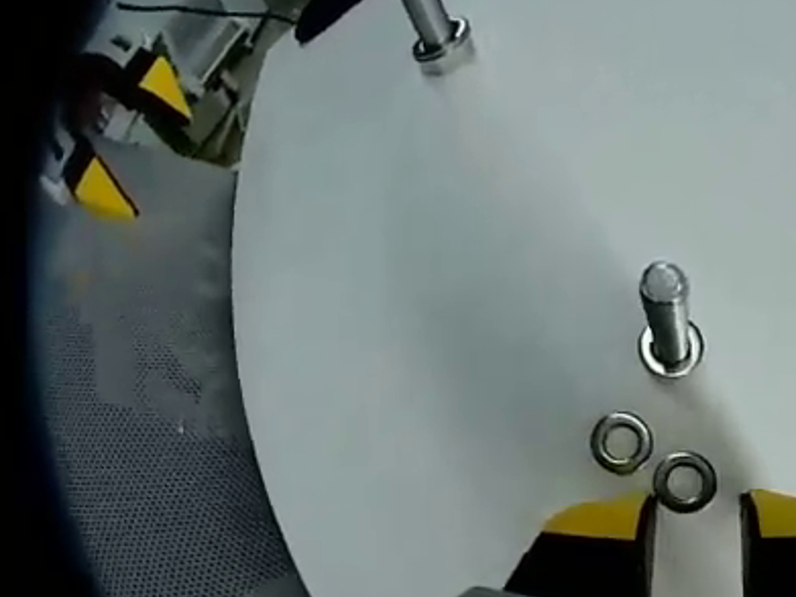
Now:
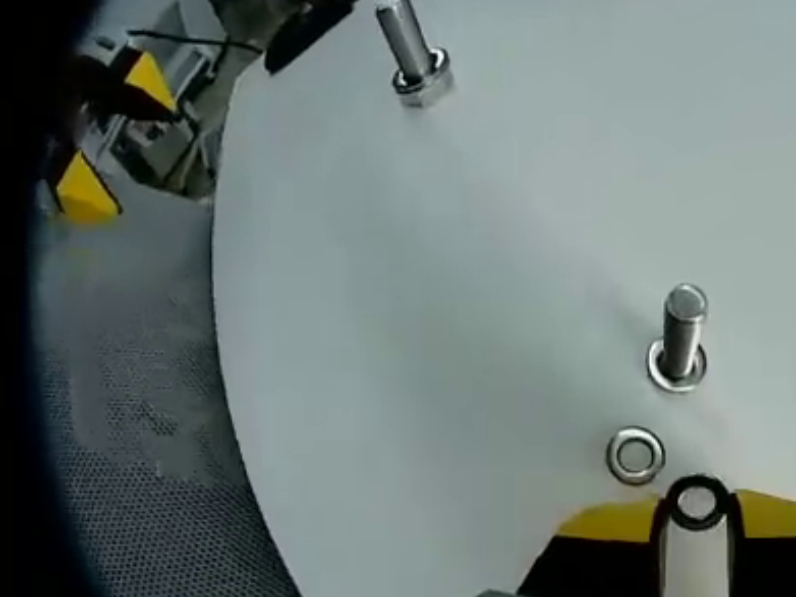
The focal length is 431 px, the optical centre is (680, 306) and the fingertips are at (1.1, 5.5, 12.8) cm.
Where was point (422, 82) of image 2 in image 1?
[441, 50]
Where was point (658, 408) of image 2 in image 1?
[649, 394]
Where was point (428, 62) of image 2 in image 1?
[448, 30]
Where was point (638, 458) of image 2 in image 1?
[624, 445]
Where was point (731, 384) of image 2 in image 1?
[733, 371]
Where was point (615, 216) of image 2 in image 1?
[624, 191]
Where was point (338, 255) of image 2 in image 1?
[352, 223]
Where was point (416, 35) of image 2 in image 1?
[435, 3]
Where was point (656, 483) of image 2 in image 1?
[643, 472]
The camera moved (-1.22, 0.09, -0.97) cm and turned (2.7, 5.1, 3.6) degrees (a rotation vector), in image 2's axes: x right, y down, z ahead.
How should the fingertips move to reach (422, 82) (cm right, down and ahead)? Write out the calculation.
Same point in image 1: (441, 50)
Lens distortion: too large to triangulate
Depth by eye ≈ 18.2 cm
Right of the camera ≈ -14.3 cm
Down from the camera ≈ -12.3 cm
Offset = (right, down, depth) − fingertips = (-14.3, -12.3, 18.2) − (1.1, 5.5, 12.8) = (-15.4, -17.8, 5.4) cm
Would the fingertips close on that exact spot? no
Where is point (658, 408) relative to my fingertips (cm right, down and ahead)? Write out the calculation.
Same point in image 1: (649, 394)
Lens distortion: small
With the camera's turn undone = (649, 394) rotated by (-2.7, -5.1, -3.6) degrees = (616, 419)
Disparity in x = 616 − 658 = -42 px
Pixels from centre = 616 − 680 = -64 px
Depth = (focal length × move right − pixels from centre × move ahead) ÷ disparity = (431 × (-1.22) − (-64) × (-0.97)) ÷ (-42) = (-525.82 − 62.08) ÷ (-42) = -587.9 ÷ (-42) = 14.0 cm
Right of the camera = (x − centre x) × depth ÷ focal length = (658 − 680) × 14.0 ÷ 431 = -0.7 cm
Down from the camera = (y − centre y) × depth ÷ focal length = (408 − 306) × 14.0 ÷ 431 = 3.3 cm
Offset = (right, down, depth) − fingertips = (-0.7, 3.3, 14.0) − (1.1, 5.5, 12.8) = (-1.8, -2.2, 1.2) cm
Would the fingertips close on that exact spot? no
